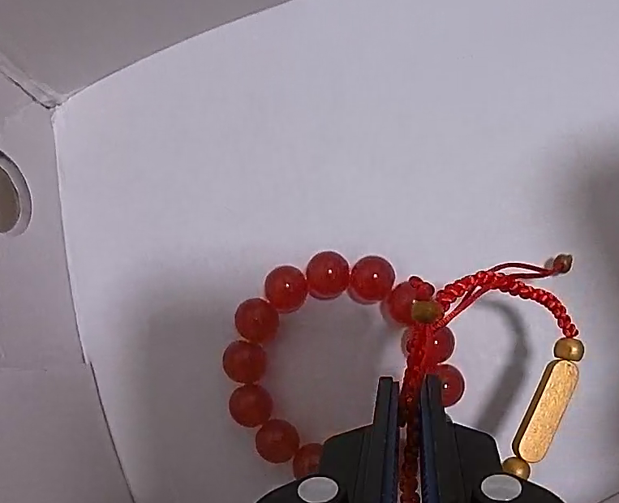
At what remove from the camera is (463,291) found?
0.127 meters

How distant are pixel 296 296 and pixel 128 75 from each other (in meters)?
0.122

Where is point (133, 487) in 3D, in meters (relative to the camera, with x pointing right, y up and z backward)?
(-0.067, -0.083, -0.159)

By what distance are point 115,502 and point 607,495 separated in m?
0.168

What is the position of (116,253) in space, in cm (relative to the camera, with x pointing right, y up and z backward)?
(-7.3, 0.0, -17.7)

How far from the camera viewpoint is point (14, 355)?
13.1 centimetres

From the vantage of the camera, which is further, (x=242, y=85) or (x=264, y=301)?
(x=242, y=85)

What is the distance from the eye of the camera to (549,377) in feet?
0.384

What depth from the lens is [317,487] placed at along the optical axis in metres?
0.077

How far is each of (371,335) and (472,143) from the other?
7.5cm

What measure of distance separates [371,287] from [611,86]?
124mm

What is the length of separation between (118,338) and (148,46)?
11.5 centimetres

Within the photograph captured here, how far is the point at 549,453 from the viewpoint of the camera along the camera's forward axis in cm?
13.8

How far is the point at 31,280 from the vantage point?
0.154 meters

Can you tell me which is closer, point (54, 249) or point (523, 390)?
point (523, 390)

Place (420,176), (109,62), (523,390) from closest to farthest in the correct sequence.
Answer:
1. (523,390)
2. (420,176)
3. (109,62)

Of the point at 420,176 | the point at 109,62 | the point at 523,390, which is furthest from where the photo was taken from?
the point at 109,62

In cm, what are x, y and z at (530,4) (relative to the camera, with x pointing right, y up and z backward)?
(8.7, 10.5, -17.5)

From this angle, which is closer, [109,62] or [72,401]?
[72,401]

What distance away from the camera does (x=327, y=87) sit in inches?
6.99

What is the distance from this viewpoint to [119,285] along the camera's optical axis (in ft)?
0.571

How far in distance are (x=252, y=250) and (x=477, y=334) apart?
0.259 ft

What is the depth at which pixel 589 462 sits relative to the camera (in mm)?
135
